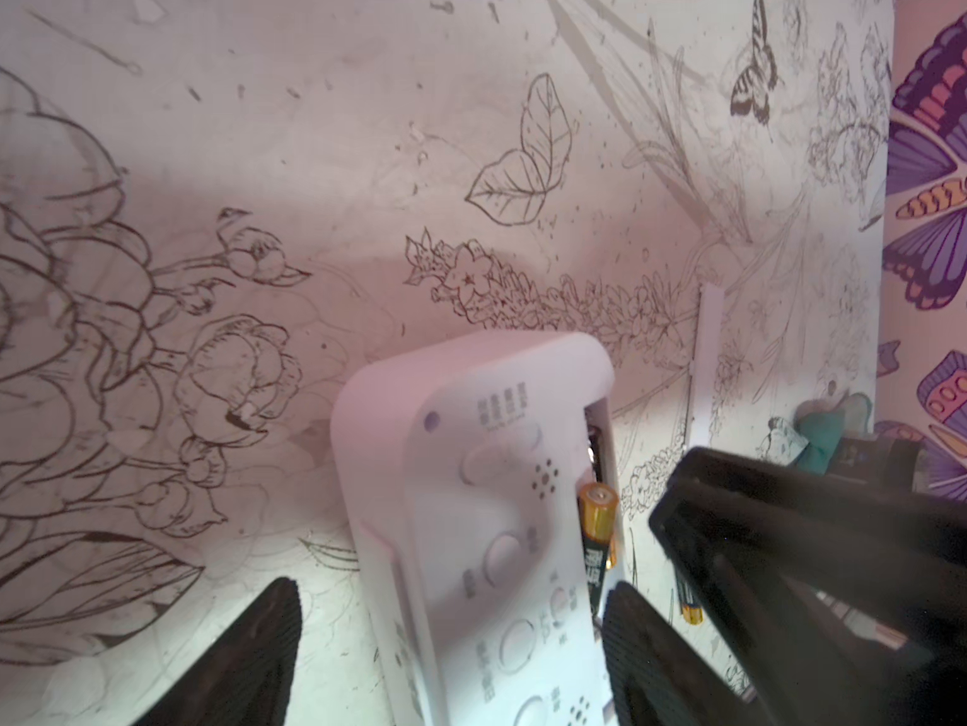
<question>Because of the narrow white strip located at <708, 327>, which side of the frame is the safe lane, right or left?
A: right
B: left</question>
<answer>B</answer>
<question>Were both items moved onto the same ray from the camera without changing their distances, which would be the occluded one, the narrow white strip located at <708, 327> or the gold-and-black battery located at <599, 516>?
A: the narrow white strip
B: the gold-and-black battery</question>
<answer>A</answer>
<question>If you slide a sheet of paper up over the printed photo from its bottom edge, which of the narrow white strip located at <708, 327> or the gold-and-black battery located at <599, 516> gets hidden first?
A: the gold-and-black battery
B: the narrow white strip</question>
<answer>A</answer>
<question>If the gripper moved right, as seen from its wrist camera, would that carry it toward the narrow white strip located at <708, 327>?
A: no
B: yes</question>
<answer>B</answer>
